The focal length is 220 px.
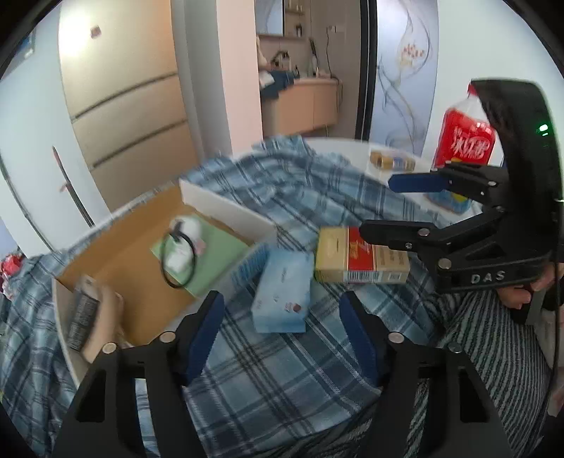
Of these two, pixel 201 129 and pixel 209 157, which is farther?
pixel 209 157

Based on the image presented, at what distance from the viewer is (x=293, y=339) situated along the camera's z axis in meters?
0.166

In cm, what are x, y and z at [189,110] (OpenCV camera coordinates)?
(-65.6, -90.4, 123.8)

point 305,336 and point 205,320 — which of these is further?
point 305,336

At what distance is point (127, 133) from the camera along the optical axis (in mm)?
672

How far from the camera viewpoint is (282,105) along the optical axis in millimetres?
1212

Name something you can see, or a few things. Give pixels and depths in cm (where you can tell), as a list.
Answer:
- cluttered vanity counter [300,102]: 128.7 cm
- mirror [269,17]

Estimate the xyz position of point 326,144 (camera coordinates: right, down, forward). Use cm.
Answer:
(10.3, -21.3, 45.9)

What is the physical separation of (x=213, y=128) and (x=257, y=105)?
32.5 centimetres

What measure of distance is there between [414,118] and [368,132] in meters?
0.484

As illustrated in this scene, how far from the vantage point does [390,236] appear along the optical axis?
0.417ft

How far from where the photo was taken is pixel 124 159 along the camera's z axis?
0.721 m

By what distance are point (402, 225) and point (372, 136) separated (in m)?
2.009

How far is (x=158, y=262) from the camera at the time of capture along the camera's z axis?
0.743ft

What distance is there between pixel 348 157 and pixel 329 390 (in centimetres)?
41.1

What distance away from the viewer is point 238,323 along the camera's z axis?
178mm

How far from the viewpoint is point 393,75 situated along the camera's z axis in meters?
1.229
